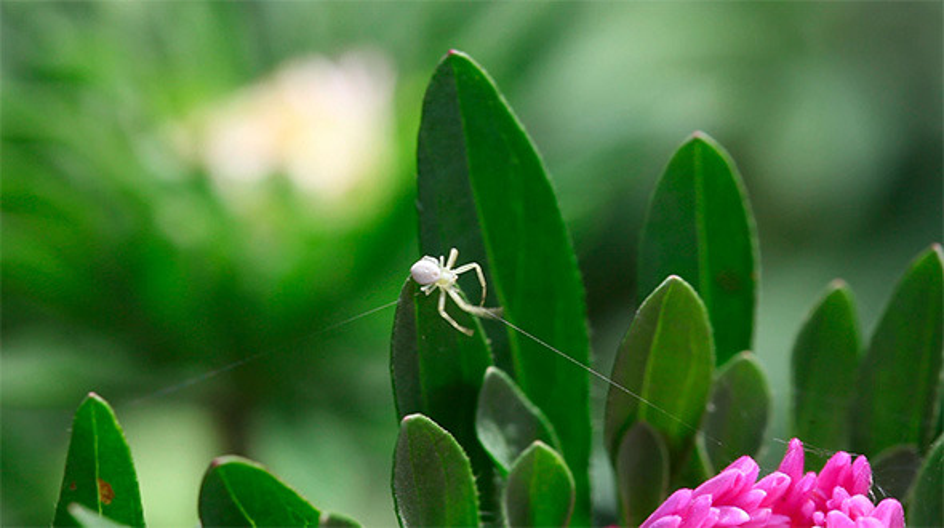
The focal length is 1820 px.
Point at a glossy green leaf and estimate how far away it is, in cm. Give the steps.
Position in the image: (704, 240)
Edges: (684, 144), (730, 357)
Apparent size = sqrt((730 - 684)^2 + (357 - 144)^2) = 218 px
True size: about 2.3 cm
Distance = focal length * true size / apparent size = 1820 * 2.3 / 218 = 19.2 cm
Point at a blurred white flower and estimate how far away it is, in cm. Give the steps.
Position in the image: (301, 128)
Edges: (183, 152), (391, 111)
Apparent size = sqrt((391 - 183)^2 + (152 - 111)^2) = 212 px
True size: about 4.3 cm
Distance = focal length * true size / apparent size = 1820 * 4.3 / 212 = 36.9 cm
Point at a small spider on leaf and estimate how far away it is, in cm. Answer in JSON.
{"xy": [448, 285], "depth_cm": 17.0}
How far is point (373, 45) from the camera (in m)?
0.406
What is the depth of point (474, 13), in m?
0.401
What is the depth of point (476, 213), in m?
0.181
